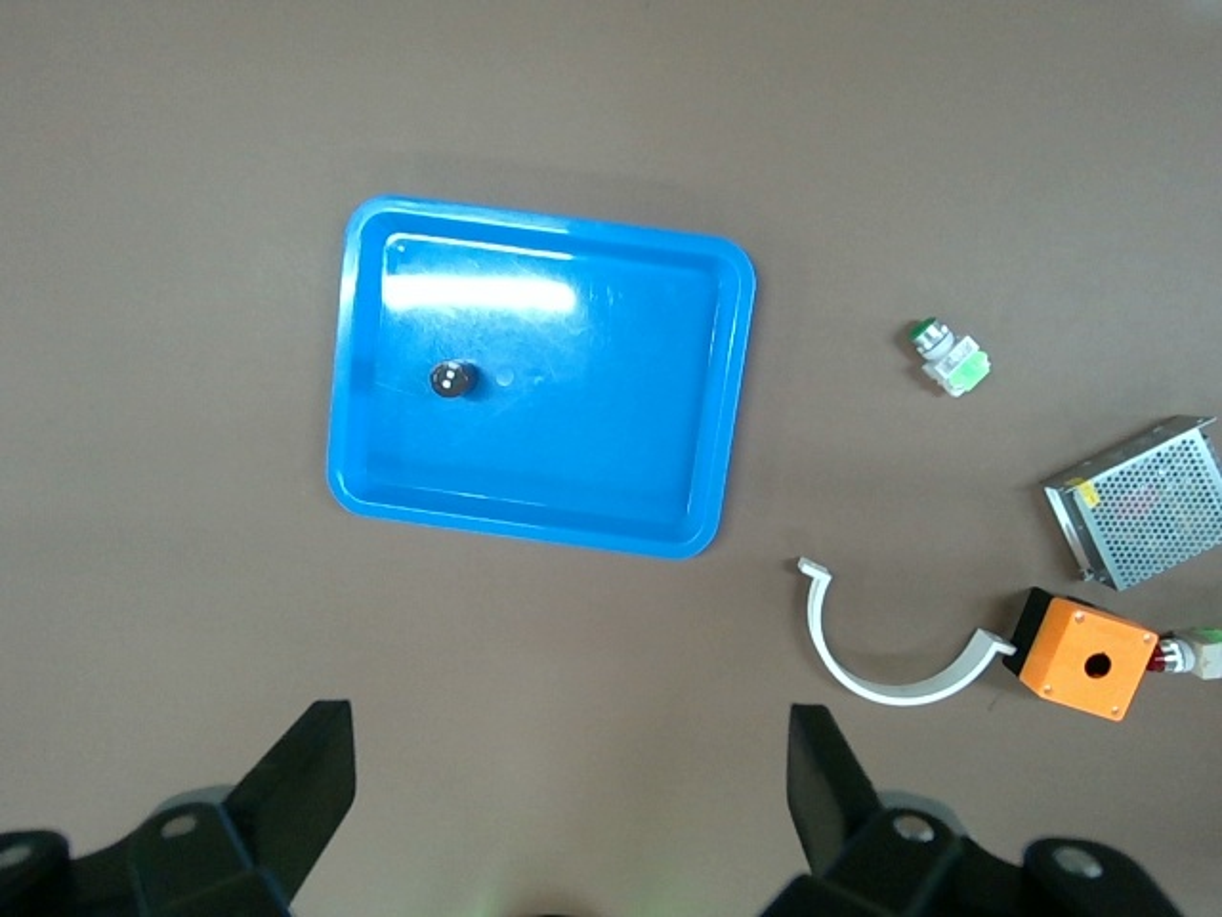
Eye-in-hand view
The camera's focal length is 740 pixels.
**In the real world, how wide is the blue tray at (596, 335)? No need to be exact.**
33 centimetres

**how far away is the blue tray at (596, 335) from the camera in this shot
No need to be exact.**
62 centimetres

